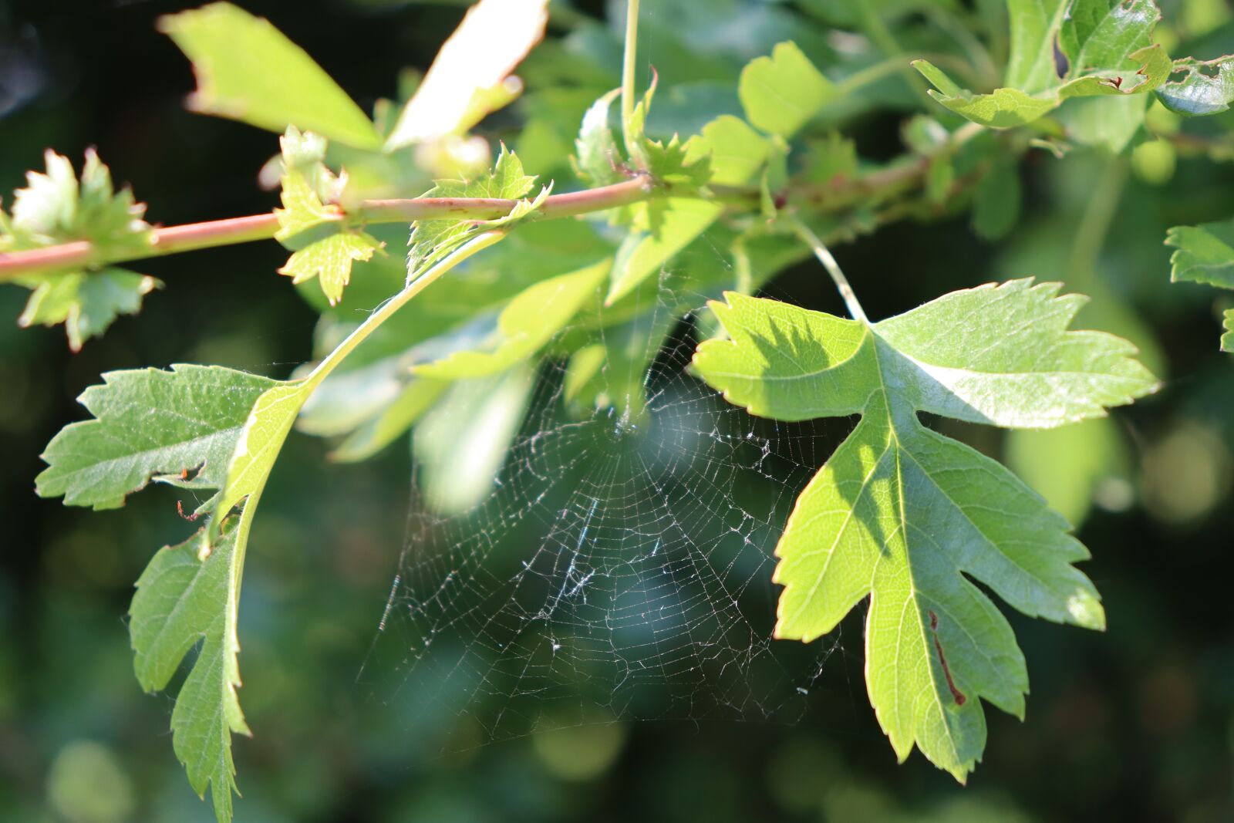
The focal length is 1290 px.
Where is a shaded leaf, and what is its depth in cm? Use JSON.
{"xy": [150, 433], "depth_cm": 13.7}
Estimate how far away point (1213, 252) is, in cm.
12.7
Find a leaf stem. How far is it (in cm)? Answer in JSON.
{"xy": [399, 302], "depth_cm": 12.4}
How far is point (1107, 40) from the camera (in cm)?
12.5
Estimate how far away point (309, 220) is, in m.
0.118
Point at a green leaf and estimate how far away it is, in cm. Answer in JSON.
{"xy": [928, 487], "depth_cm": 12.8}
